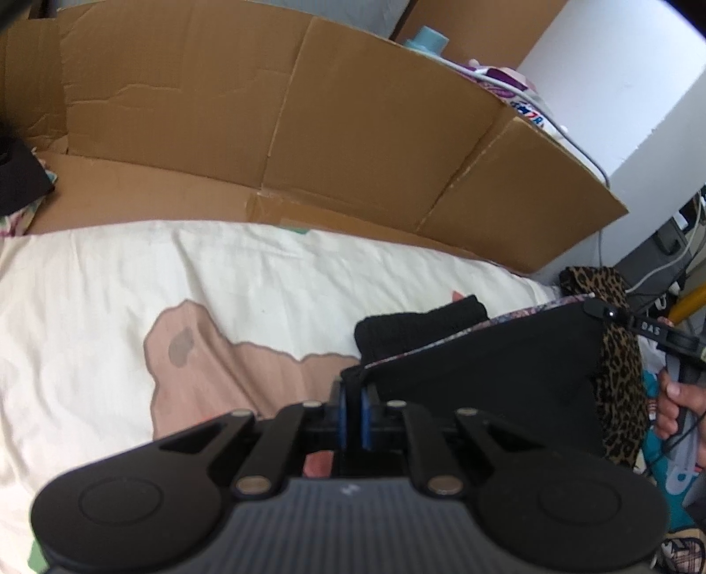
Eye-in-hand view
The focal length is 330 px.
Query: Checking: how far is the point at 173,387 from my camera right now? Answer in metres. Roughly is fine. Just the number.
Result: 0.21
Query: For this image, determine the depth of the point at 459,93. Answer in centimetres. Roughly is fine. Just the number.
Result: 26
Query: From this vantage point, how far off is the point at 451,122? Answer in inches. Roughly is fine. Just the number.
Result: 11
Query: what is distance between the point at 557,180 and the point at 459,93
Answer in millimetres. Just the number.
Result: 154
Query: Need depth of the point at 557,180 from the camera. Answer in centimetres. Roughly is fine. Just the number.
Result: 30
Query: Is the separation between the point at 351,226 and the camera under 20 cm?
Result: No.
